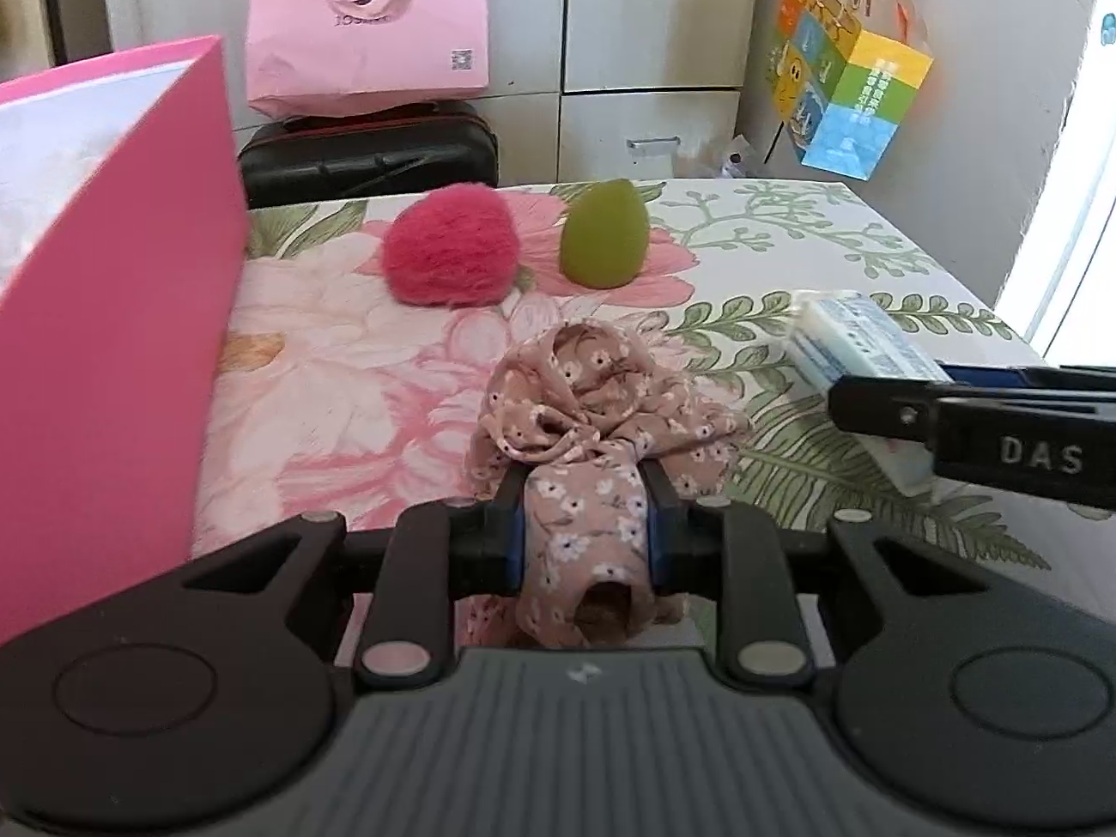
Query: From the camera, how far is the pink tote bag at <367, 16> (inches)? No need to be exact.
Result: 28
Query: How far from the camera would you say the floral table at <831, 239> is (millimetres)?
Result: 352
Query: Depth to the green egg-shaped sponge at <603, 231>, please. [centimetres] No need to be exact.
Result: 28
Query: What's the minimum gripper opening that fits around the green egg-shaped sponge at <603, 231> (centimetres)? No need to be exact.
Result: 4
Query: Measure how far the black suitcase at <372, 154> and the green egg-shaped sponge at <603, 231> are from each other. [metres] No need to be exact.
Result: 0.55
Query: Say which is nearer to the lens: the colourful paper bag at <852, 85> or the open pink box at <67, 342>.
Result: open pink box
